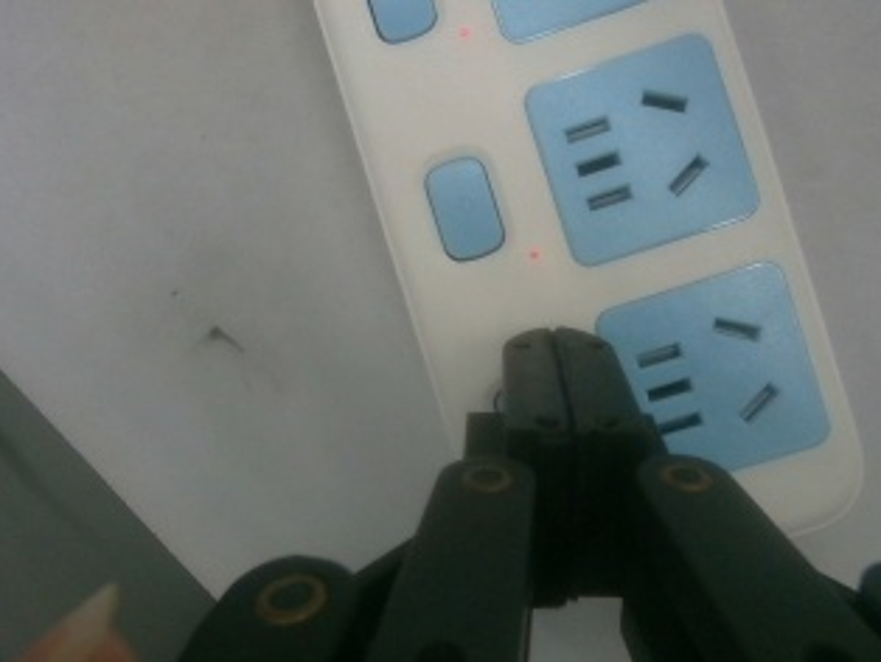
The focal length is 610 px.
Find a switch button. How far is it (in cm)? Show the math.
Pixel: (464, 208)
Edges: (450, 159), (478, 257)
Span in the image = sqrt((478 - 450)^2 + (257 - 159)^2) = 102 px
Actual span: about 1.8 cm
Distance from the camera = focal length * actual span / span in the image = 610 * 1.8 / 102 = 10.8 cm
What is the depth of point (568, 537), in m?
0.079
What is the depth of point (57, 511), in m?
0.147
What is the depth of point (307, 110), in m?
0.137
